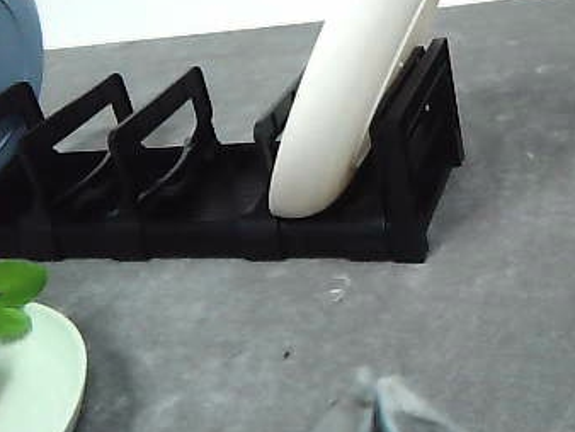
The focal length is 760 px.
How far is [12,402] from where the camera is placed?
1.193ft

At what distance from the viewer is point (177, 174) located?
511 millimetres

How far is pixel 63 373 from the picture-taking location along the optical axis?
0.355 meters

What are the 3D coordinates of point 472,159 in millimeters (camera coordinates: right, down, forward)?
(114, -36, 469)

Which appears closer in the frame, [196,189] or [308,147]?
[308,147]

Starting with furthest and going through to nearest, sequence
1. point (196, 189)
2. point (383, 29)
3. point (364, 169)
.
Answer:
1. point (196, 189)
2. point (364, 169)
3. point (383, 29)

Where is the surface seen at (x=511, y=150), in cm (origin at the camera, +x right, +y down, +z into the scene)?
(13.9, -4.1, 46.7)

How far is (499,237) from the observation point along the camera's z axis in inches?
15.26

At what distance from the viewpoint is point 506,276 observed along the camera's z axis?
0.357 m

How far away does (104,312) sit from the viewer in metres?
0.419

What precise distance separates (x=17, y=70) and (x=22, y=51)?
0.013 meters

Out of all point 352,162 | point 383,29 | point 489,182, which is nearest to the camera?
point 383,29

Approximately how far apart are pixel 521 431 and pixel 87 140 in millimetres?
482

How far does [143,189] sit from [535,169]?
23.4 centimetres

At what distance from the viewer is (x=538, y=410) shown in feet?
0.919

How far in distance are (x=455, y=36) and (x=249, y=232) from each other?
13.69 inches

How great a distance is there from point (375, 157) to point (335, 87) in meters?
0.061

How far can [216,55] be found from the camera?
2.580ft

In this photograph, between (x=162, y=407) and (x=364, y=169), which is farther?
(x=364, y=169)

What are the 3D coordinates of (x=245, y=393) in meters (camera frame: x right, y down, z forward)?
(-0.018, 0.077, 0.333)

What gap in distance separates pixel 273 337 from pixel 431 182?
0.435 ft

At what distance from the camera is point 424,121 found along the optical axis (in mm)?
413

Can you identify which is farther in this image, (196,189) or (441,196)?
(196,189)
